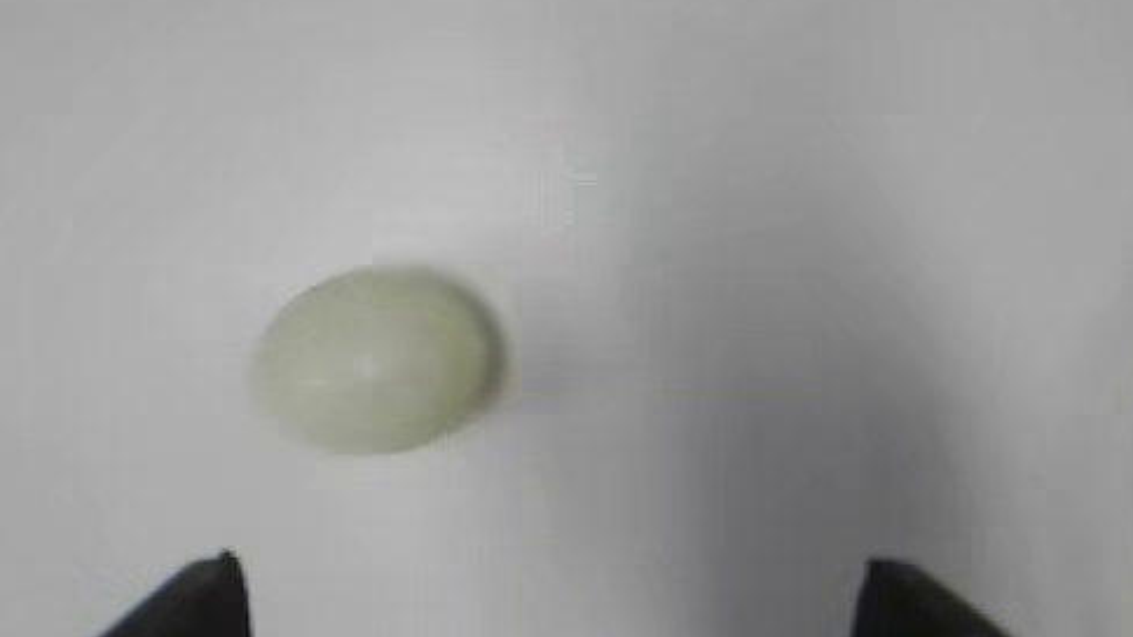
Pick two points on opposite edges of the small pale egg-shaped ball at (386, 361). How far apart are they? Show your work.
True span ~ 6.8 cm
Opposite edges: (251, 361), (506, 361)
Span in the image = 506 - 251 = 255 px
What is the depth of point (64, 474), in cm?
32.4
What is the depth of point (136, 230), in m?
0.318
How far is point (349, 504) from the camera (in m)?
0.319
